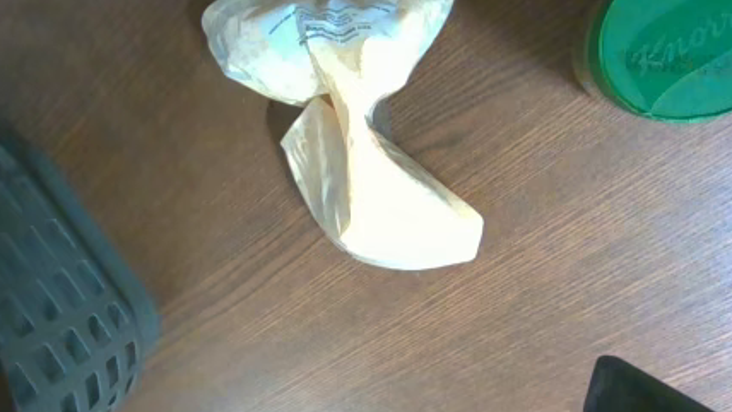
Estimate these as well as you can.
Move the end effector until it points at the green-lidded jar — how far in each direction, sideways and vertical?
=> 5.9 inches to the right, 1.4 inches up
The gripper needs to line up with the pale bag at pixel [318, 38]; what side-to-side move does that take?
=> 0.2 inches to the right
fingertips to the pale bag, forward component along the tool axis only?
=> 8.0 inches
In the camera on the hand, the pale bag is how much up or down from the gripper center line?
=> 0.9 inches up
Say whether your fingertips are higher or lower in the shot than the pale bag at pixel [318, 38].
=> lower
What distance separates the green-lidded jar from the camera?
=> 8.4 inches
